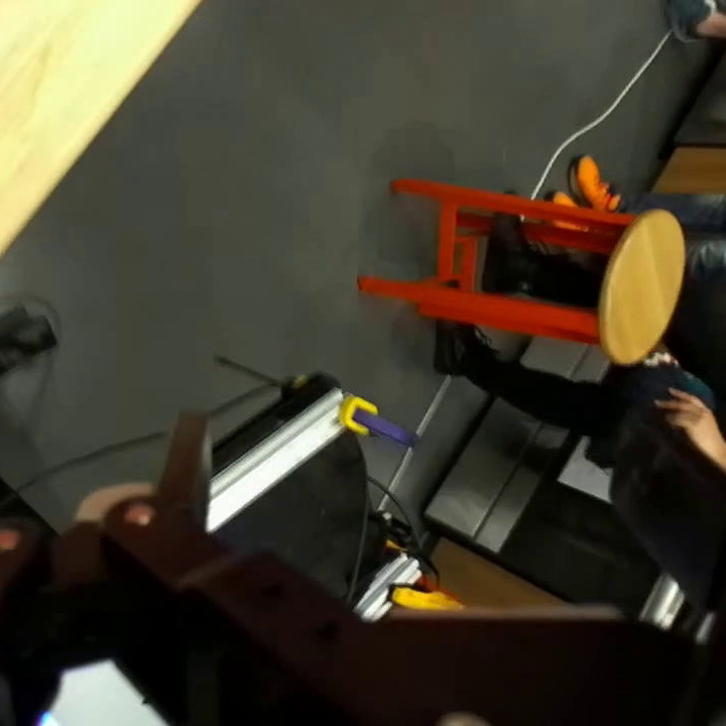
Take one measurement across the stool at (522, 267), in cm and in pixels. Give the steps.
True size ~ 40.4 cm
Endpoints: (508, 329), (539, 200)
Apparent size = sqrt((539 - 508)**2 + (329 - 200)**2) = 133 px
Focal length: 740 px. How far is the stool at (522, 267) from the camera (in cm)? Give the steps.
Depth = focal length * true size / apparent size = 740 * 40.4 / 133 = 224.8 cm
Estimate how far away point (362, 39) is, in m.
2.173
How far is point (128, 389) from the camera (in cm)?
186.7
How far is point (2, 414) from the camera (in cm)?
162.7
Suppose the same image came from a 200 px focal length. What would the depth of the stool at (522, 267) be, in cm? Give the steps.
Depth = focal length * true size / apparent size = 200 * 40.4 / 133 = 60.8 cm
